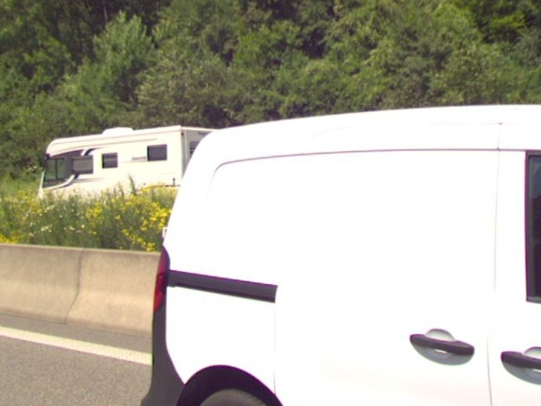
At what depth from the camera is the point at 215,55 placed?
55.8 m

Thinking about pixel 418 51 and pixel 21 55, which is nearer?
pixel 418 51

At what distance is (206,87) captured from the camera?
4645 centimetres

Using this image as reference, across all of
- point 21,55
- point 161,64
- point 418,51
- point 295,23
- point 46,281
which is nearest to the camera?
point 46,281

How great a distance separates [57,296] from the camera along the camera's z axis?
30.6 feet

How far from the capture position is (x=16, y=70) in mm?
70543

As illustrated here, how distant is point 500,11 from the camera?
138ft

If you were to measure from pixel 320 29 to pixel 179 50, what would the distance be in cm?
953

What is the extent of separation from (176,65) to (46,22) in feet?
84.1

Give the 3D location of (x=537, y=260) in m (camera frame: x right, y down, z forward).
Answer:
(0.88, 0.18, 2.69)

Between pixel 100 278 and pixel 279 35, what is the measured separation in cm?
3845

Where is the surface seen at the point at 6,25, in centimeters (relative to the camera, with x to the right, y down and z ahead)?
(-2458, -1601, 7495)

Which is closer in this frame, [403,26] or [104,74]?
[403,26]

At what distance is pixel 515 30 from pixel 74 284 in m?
35.3

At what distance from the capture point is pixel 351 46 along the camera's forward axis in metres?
42.2

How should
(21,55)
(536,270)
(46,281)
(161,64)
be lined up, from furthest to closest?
(21,55)
(161,64)
(46,281)
(536,270)

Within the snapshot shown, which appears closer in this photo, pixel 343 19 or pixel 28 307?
pixel 28 307

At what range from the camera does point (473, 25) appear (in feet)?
134

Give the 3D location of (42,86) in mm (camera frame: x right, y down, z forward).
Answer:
(-18075, -8955, 63987)

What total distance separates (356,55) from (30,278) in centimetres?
3431

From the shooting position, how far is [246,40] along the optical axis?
49669 millimetres

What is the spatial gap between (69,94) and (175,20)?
974 centimetres

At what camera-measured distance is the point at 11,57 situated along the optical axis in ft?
244
